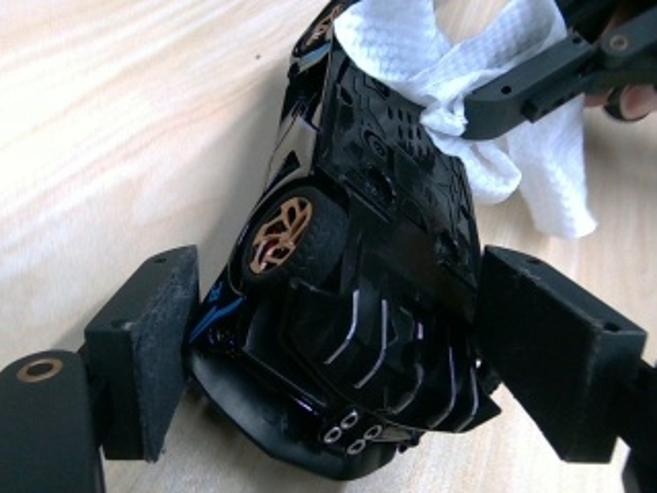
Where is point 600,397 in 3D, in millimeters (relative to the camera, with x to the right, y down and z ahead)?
(40, 22, 69)

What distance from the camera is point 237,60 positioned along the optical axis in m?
0.170

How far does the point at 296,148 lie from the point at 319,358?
46mm

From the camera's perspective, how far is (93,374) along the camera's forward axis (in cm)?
6.2

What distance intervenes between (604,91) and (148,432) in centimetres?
16.5

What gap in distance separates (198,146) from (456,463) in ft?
0.395

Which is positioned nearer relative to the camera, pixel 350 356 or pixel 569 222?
pixel 350 356

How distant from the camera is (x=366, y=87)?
4.43 inches

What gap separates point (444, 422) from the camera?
0.082 meters

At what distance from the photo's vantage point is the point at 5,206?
0.344 ft

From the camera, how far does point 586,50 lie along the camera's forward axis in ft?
0.448

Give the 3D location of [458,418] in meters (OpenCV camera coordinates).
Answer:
(0.024, 0.031, 0.083)

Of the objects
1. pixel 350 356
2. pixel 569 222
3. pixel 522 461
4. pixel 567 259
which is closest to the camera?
pixel 350 356

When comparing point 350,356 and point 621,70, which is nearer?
point 350,356

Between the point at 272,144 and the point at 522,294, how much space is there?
0.102 meters

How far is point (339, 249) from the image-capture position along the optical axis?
0.254 ft

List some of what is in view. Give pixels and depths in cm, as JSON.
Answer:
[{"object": "black toy car", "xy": [358, 255], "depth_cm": 8.0}]

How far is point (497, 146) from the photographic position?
15.6cm
